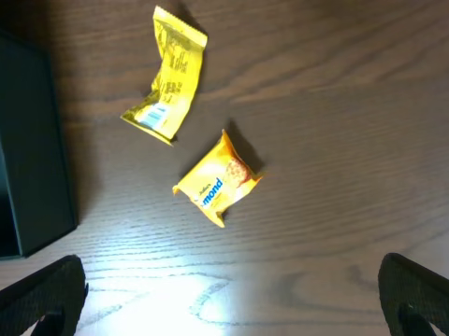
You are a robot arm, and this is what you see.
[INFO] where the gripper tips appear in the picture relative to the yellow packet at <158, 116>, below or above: Below
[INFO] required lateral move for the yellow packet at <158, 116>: Left
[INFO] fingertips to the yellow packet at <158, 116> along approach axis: 0.188m
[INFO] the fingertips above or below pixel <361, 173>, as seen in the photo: Below
